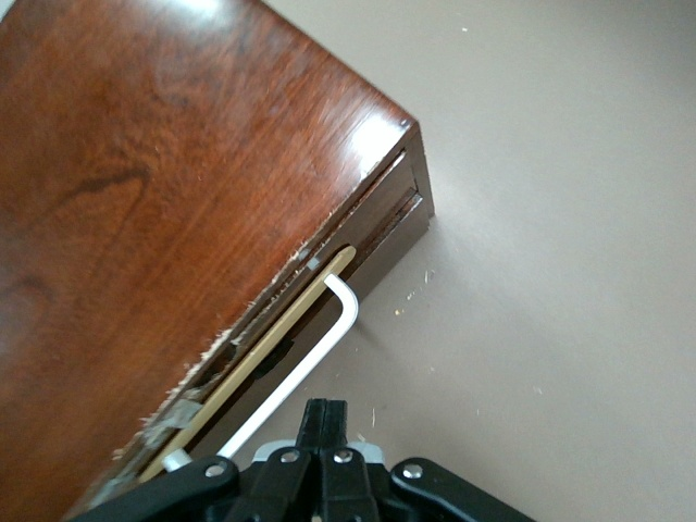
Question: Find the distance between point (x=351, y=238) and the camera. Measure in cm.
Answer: 24.9 centimeters

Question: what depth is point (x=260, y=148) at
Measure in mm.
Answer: 219 millimeters

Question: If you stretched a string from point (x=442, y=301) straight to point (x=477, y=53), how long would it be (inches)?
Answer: 9.7 inches

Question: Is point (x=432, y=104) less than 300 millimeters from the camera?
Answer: no

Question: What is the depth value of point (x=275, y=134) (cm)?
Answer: 21.8 centimeters

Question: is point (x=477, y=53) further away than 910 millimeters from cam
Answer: no

